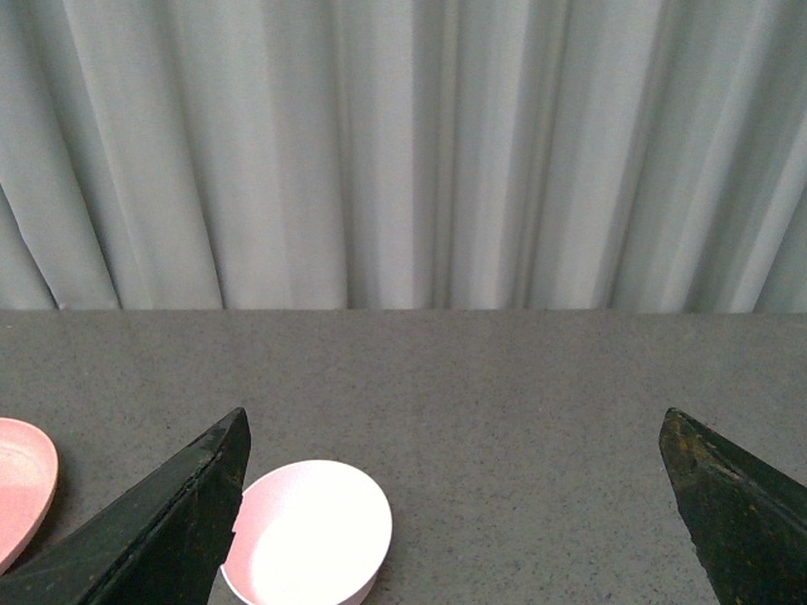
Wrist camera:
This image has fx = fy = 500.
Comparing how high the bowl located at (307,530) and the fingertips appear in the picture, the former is lower.
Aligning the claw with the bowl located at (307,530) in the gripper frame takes 8.7cm left and 28.8cm down.
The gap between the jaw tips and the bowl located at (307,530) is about 35.3cm.
